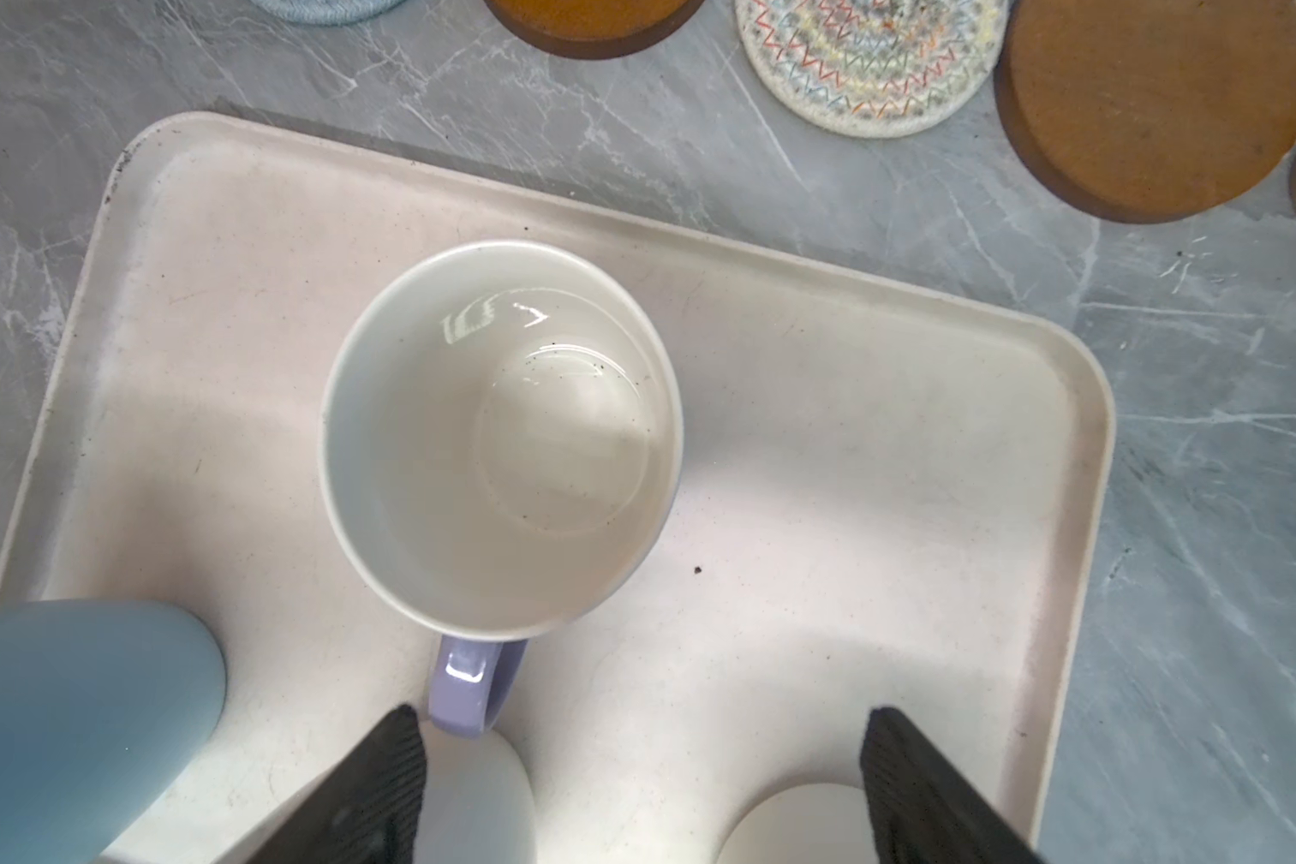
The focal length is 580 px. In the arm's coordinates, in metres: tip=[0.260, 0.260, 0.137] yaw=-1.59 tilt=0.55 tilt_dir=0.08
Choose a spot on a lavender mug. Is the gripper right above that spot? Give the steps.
Lavender mug: at (499, 437)
Spot straight below the gripper: (666, 580)
Error right in the picture: about -0.064 m
Error up in the picture: about 0.050 m
Picture right, in the arm's axes = (cos(yaw), sin(yaw)) = (cos(-1.59), sin(-1.59)) = (-0.019, -1.000)
Picture up, in the arm's axes = (-sin(yaw), cos(yaw)) = (1.000, -0.019)
Move = error right * picture right + error up * picture up = -0.064 * (-0.019, -1.000) + 0.050 * (1.000, -0.019) = (0.051, 0.063) m
Goal = tip + move = (0.260, 0.260) + (0.051, 0.063) = (0.311, 0.323) m
Length of the move = sqrt(0.051^2 + 0.063^2) = 0.081 m
Lined up (within 0.02 m)? 0.081 >= 0.02, so no
